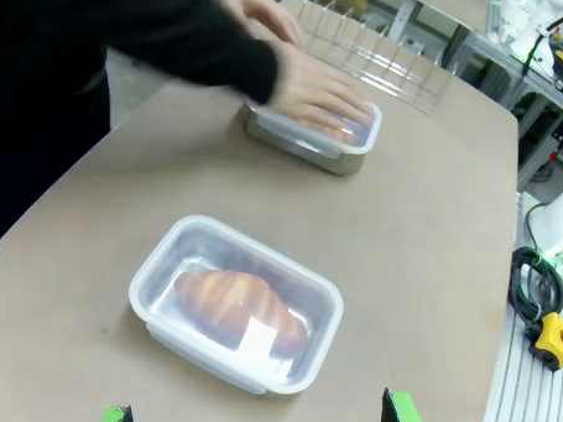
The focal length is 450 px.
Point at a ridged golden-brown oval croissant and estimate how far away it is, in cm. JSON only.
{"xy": [225, 297], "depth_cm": 44.2}
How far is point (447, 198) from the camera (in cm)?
65.5
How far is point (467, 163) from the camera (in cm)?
71.6
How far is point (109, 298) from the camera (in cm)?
45.9
